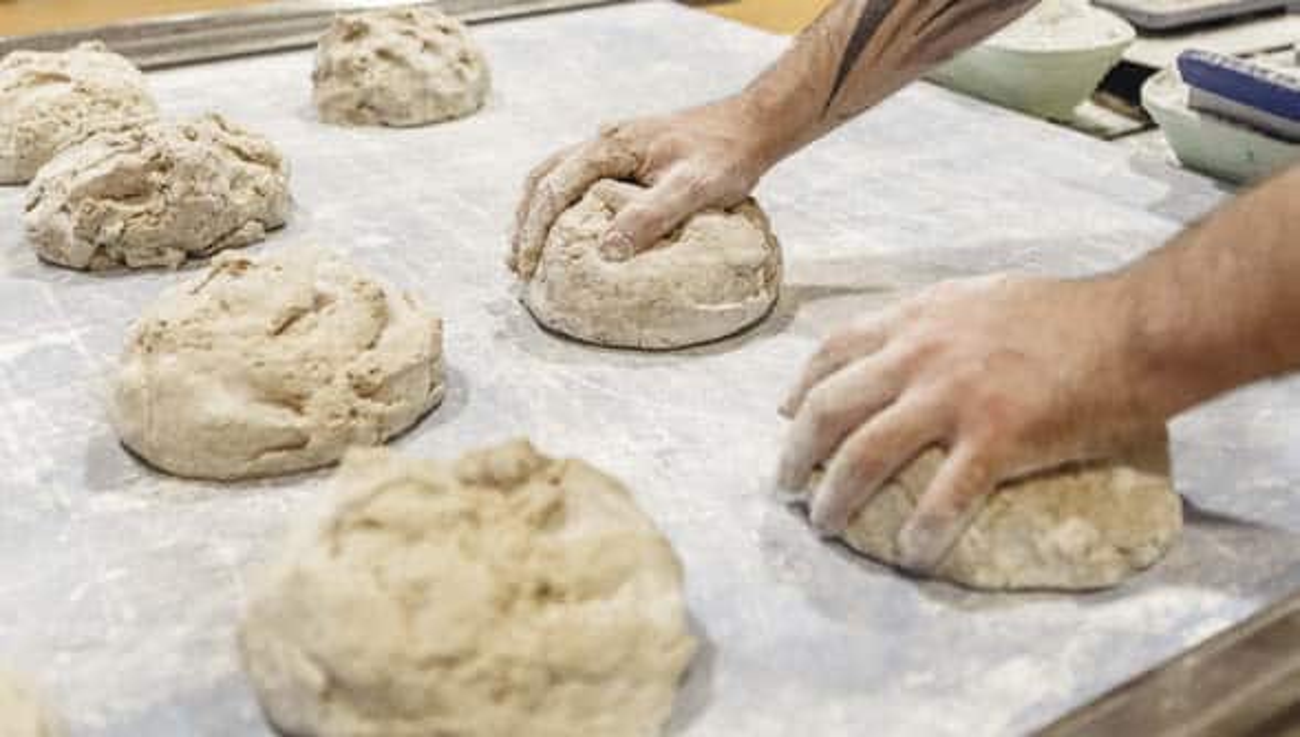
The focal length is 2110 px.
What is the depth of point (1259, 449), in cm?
115.9
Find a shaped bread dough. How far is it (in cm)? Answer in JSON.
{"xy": [1042, 524], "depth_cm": 102.7}
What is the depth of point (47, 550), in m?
1.094
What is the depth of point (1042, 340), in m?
1.011
